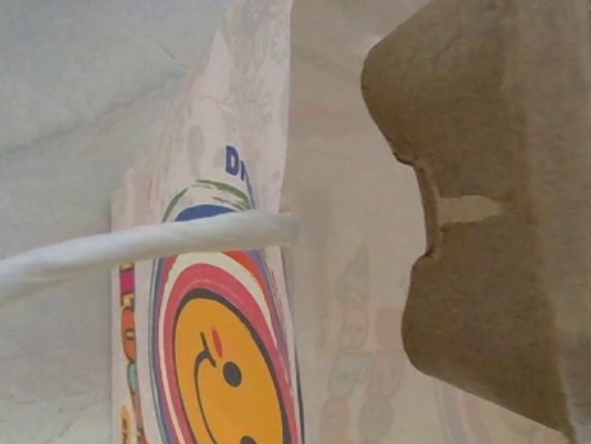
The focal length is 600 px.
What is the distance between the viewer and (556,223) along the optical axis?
0.068 meters

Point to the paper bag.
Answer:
(206, 389)

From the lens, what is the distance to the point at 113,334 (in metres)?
0.293

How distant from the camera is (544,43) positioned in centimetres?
6.8

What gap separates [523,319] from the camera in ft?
0.277

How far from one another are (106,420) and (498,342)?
27.3cm

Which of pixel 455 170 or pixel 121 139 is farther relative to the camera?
pixel 121 139

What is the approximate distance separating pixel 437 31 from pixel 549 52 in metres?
0.031

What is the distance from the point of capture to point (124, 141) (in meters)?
0.353

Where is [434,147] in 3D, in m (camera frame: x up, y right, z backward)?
(0.012, 0.023, -0.101)

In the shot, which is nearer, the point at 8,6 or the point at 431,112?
the point at 431,112

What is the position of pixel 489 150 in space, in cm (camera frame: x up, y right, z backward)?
(1.1, 2.9, -9.0)

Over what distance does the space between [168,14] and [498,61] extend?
341 millimetres

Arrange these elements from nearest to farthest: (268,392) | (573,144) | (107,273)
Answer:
(573,144), (268,392), (107,273)

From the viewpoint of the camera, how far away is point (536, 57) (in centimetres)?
6.9

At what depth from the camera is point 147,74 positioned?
1.216ft

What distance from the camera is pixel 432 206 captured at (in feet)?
0.351

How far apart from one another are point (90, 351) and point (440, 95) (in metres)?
0.273
